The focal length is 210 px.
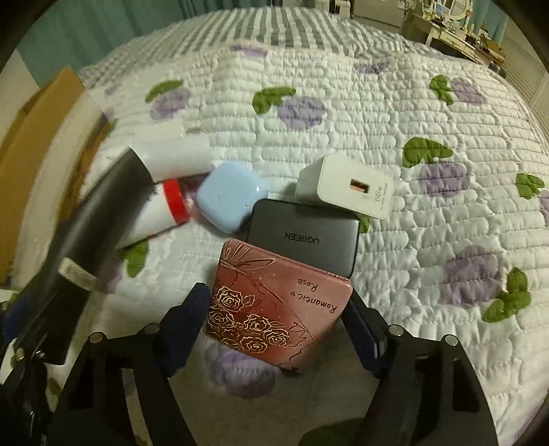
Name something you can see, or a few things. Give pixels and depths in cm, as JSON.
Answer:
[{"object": "grey UGREEN power bank", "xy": [305, 237], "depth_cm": 11.9}]

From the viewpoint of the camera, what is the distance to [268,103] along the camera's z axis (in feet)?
0.562

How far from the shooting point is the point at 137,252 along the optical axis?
14.1 centimetres

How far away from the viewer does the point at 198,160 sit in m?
0.143

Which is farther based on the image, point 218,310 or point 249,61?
point 249,61

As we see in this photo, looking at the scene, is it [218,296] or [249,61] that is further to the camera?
[249,61]

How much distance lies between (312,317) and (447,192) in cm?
13.5

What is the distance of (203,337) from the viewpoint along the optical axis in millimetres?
118

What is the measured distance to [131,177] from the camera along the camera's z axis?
108 mm

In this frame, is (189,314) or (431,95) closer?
(189,314)

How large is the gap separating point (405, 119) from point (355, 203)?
0.121 meters

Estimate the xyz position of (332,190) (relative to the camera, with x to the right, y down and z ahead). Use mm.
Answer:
(31, -21, 107)

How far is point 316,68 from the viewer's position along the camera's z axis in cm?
17.1

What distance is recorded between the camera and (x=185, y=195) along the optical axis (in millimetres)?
159

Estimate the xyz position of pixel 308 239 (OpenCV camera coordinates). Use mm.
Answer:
(19, 5, 118)

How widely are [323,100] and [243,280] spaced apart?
0.176 metres

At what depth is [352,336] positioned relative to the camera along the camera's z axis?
0.277ft
